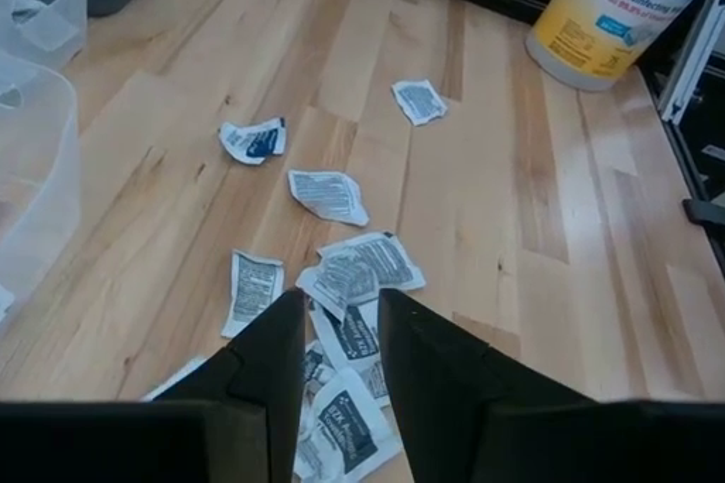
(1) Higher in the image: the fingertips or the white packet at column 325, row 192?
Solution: The white packet at column 325, row 192
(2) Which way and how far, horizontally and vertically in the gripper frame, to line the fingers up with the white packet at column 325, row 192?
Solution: Right by 0.5 cm and down by 2.5 cm
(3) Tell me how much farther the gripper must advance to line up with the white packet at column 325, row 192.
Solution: Roughly 20.5 cm
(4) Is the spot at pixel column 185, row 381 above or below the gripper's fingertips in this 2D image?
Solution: Below
